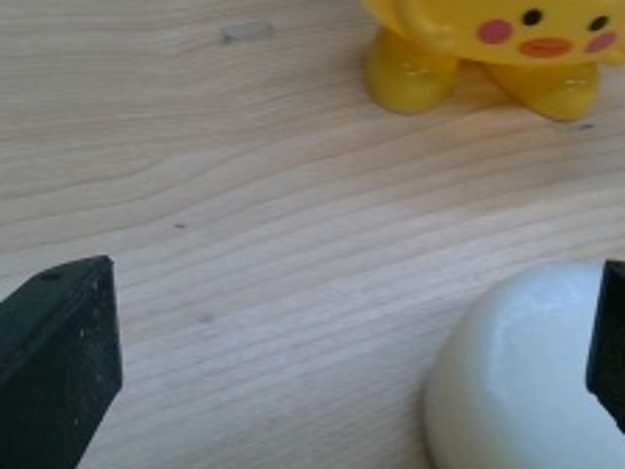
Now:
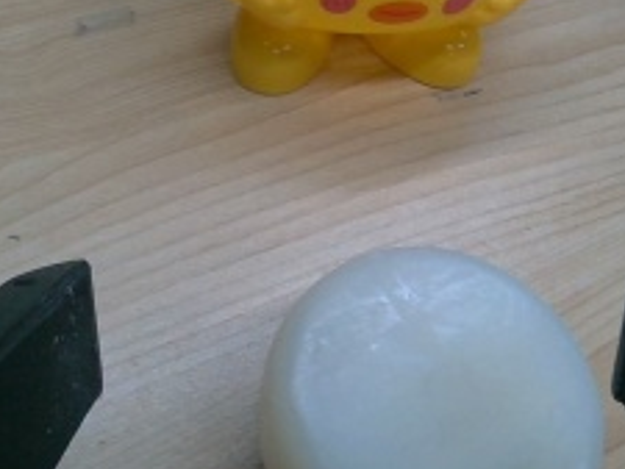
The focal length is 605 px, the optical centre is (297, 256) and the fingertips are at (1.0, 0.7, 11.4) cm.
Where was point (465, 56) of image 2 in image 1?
[583, 92]
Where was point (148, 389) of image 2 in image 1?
[310, 377]
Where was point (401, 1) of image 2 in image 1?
[552, 38]
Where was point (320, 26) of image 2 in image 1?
[468, 54]
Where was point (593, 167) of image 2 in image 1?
out of view
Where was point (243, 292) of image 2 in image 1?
[391, 294]
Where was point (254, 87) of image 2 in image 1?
[388, 105]
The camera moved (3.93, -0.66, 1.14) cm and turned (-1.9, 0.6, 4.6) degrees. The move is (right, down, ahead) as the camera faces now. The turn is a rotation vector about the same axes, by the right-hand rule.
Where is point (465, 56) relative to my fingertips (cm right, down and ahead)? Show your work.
Match in image 1: (583, 92)
Lens distortion: small
Without the rotation = (583, 92) rotated by (1.9, -0.6, -4.6) degrees = (563, 49)
Parallax in x = 563 − 465 = 98 px
Pixels from centre = 563 − 297 = 266 px
Depth = (focal length × move right − pixels from centre × move ahead) ÷ parallax = (605 × 3.93 − 266 × 1.14) ÷ 98 = (2377.65 − 303.24) ÷ 98 = 2074.41 ÷ 98 = 21.2 cm
Right of the camera = (x − centre x) × depth ÷ focal length = (465 − 297) × 21.2 ÷ 605 = 5.9 cm
Down from the camera = (y − centre y) × depth ÷ focal length = (56 − 256) × 21.2 ÷ 605 = -7.0 cm
Offset = (right, down, depth) − fingertips = (5.9, -7.0, 21.2) − (1.0, 0.7, 11.4) = (4.9, -7.7, 9.8) cm
If I closed now, would that point be between the fingertips? no
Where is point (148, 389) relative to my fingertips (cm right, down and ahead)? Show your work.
Match in image 1: (310, 377)
Lens distortion: small
Without the rotation = (310, 377) rotated by (1.9, -0.6, -4.6) degrees = (312, 355)
Parallax in x = 312 − 148 = 164 px
Pixels from centre = 312 − 297 = 15 px
Depth = (focal length × move right − pixels from centre × move ahead) ÷ parallax = (605 × 3.93 − 15 × 1.14) ÷ 164 = (2377.65 − 17.1) ÷ 164 = 2360.55 ÷ 164 = 14.4 cm
Right of the camera = (x − centre x) × depth ÷ focal length = (148 − 297) × 14.4 ÷ 605 = -3.5 cm
Down from the camera = (y − centre y) × depth ÷ focal length = (389 − 256) × 14.4 ÷ 605 = 3.2 cm
Offset = (right, down, depth) − fingertips = (-3.5, 3.2, 14.4) − (1.0, 0.7, 11.4) = (-4.5, 2.5, 3.0) cm
If I closed now, would that point be between the fingertips? no
